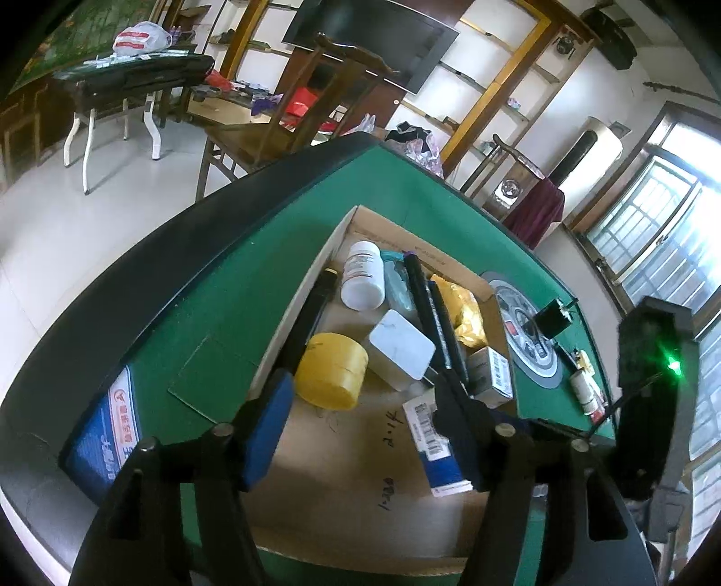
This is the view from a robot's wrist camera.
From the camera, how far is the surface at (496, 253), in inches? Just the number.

20.3

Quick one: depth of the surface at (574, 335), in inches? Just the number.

20.3

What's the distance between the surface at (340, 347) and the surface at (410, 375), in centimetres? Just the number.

5.5

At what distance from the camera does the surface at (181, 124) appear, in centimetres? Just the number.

153.4

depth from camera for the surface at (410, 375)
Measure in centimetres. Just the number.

17.4

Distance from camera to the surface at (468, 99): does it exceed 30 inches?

Yes.

